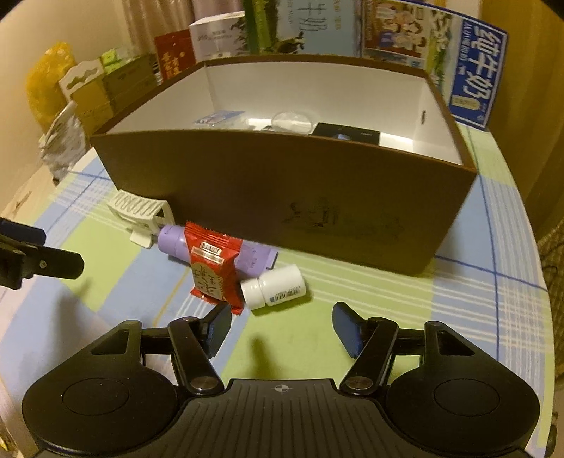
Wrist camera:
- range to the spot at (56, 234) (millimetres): 288
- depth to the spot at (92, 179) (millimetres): 365
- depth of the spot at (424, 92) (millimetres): 261
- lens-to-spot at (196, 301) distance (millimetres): 217
